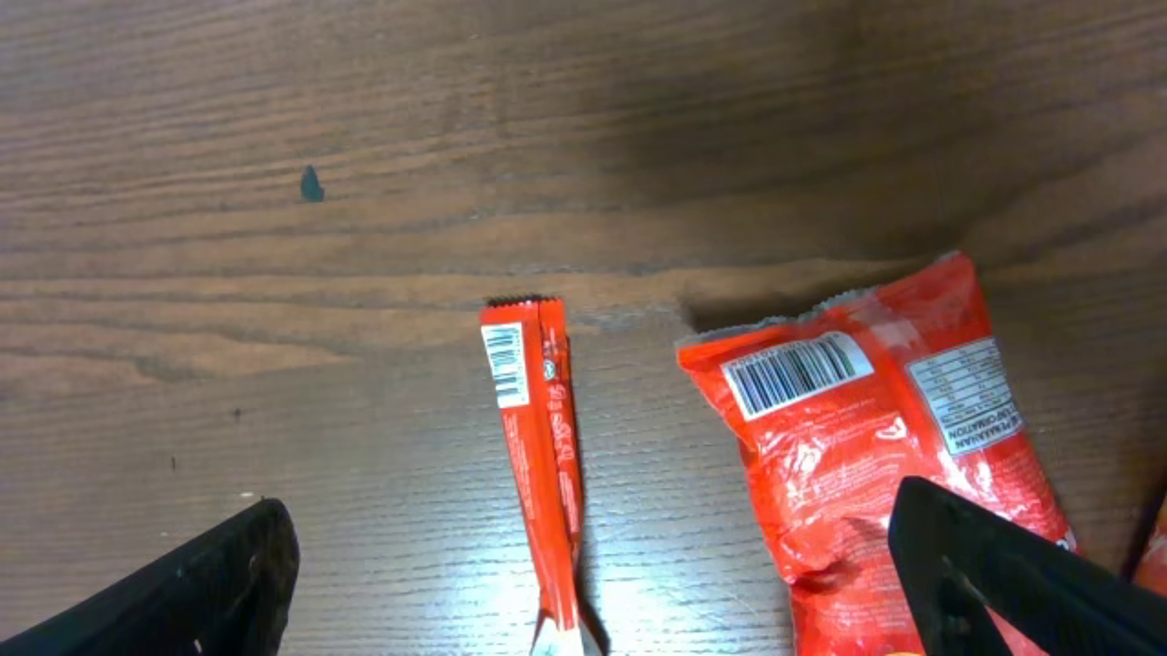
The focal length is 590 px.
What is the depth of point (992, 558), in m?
0.073
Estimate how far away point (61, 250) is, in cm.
27.2
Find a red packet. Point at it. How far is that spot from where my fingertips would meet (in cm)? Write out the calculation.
Where the fingertips would meet: pixel (577, 542), depth ≈ 9.5 cm
Red packet: pixel (857, 390), depth ≈ 18.9 cm
Forward = object depth − fingertip depth = 18.9 − 9.5 = 9.4 cm
Right of the fingertips ≈ 9.0 cm
Down from the fingertips ≈ -1.4 cm
Distance = √(forward² + right² + down²) = √(9.4² + 9.0² + (-1.4)²) = 13.1 cm
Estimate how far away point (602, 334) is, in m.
0.236
